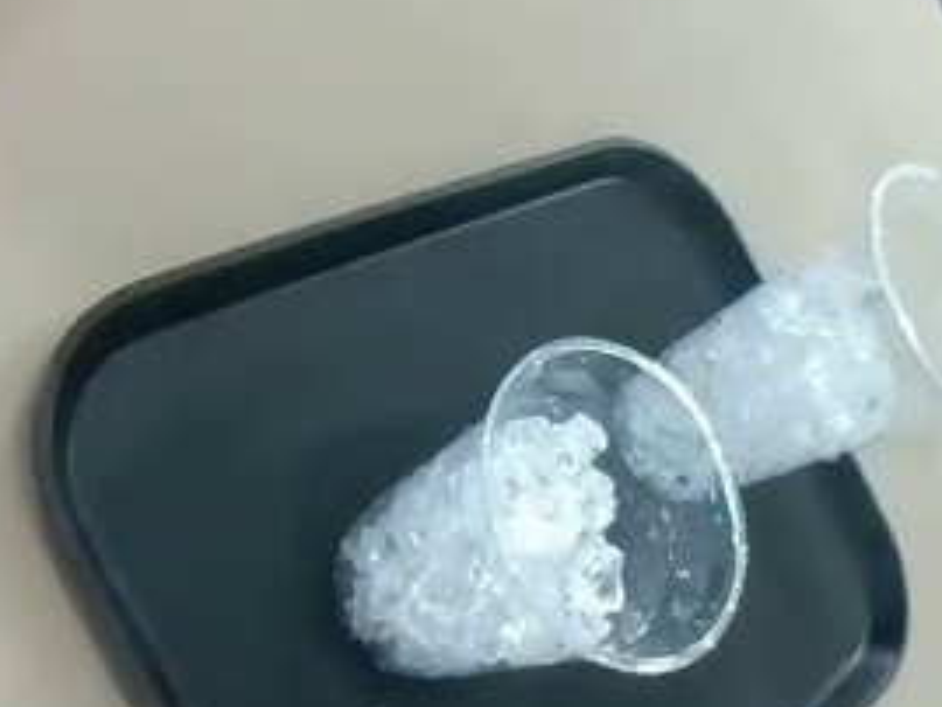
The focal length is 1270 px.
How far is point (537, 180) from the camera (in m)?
0.493
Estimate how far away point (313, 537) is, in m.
0.398
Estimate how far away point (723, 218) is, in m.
0.547
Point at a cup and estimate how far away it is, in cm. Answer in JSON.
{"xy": [569, 530], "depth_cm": 35.0}
